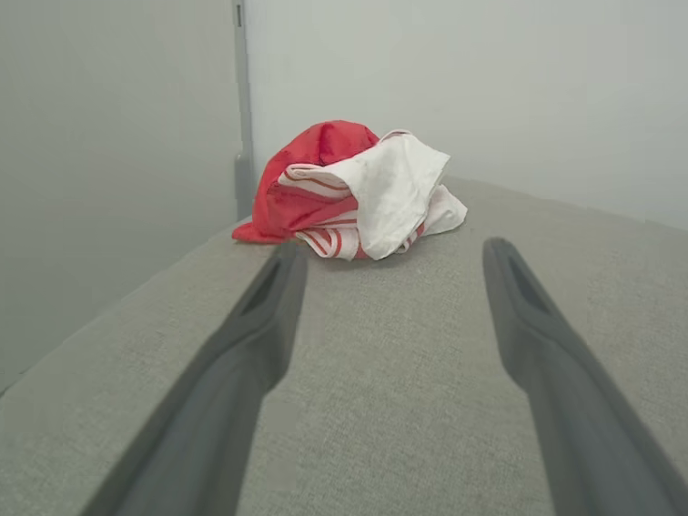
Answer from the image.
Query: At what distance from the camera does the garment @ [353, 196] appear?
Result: I'd estimate 13.4 in.
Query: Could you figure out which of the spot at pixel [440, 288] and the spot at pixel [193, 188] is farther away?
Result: Farther: the spot at pixel [193, 188]
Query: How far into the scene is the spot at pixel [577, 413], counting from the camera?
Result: Somewhere near 2.4 in.
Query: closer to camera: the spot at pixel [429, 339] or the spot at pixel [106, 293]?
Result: That's the spot at pixel [429, 339].
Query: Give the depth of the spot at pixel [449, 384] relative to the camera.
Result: Somewhere near 10.7 in.
